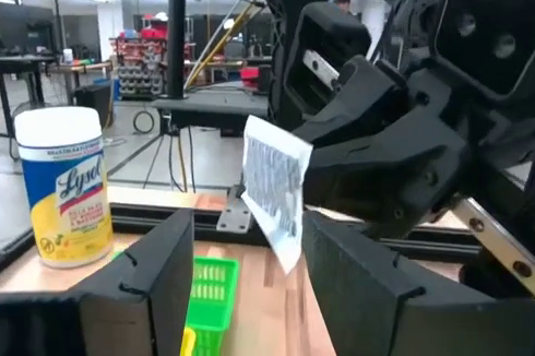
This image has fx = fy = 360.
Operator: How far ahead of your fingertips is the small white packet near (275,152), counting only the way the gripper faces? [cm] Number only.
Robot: 1.5
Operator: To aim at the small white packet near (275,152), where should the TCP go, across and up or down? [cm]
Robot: right 0.8, then up 1.9
